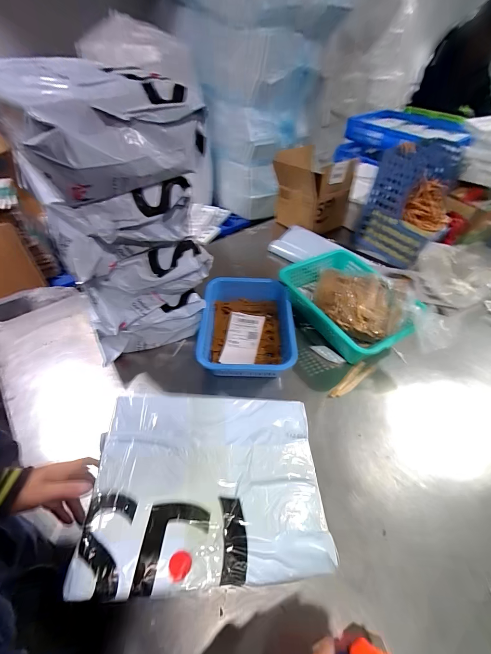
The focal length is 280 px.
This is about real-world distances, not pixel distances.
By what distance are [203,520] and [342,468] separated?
31.0cm

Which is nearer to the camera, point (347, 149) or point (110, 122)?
point (110, 122)

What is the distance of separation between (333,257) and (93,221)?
654 millimetres

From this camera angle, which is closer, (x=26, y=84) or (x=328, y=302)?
(x=26, y=84)

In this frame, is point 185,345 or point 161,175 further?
point 185,345

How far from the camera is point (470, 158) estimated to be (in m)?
1.059

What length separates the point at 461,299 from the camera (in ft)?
2.681

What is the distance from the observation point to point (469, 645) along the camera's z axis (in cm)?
104.6

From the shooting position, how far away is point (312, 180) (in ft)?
3.240

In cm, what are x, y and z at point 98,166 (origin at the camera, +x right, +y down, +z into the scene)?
(-21.6, -23.6, 41.9)

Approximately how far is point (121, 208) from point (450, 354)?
2.736 feet

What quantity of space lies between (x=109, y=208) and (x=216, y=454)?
44.8cm

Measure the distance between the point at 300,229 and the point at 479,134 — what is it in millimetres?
800

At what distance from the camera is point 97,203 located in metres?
0.488

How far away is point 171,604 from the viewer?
419mm

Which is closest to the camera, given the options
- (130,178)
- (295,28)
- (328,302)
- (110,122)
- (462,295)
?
(110,122)

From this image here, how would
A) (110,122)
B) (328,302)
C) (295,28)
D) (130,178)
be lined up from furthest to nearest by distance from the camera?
(295,28) > (328,302) > (130,178) > (110,122)

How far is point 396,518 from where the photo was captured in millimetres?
495

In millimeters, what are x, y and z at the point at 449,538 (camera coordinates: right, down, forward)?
(348, 362, 478)

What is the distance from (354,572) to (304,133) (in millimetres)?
2709

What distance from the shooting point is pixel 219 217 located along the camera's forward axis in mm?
2323

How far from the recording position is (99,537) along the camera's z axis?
0.328 m

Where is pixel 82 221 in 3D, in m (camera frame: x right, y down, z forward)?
(-0.276, -0.178, 0.482)
